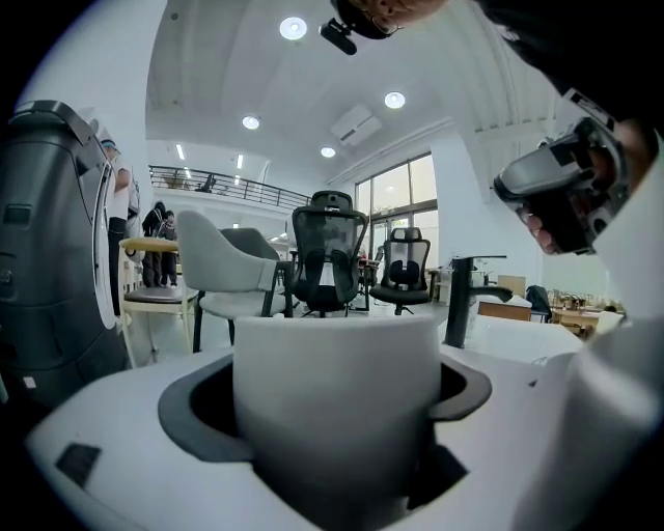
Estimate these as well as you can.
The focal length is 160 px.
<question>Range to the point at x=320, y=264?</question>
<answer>3.5 feet.</answer>
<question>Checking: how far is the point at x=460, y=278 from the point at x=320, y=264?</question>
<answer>2.9 feet.</answer>
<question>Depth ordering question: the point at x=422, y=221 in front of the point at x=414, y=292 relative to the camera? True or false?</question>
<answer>False.</answer>
